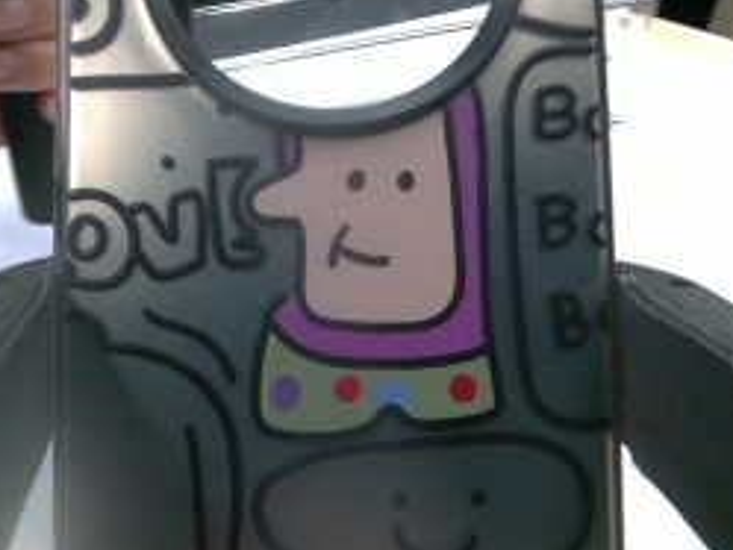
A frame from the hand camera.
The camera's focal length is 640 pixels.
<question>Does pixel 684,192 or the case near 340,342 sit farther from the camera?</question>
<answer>pixel 684,192</answer>
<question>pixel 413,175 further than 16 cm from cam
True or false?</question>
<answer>False.</answer>
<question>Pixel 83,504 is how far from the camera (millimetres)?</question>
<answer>That's 79 mm.</answer>
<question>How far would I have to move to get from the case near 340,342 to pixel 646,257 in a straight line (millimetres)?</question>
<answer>Straight line: 232 mm.</answer>
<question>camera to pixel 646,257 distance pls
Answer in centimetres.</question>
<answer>I'd say 28.0 cm.</answer>
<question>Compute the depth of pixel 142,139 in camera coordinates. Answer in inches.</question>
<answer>About 3.1 in from the camera.</answer>
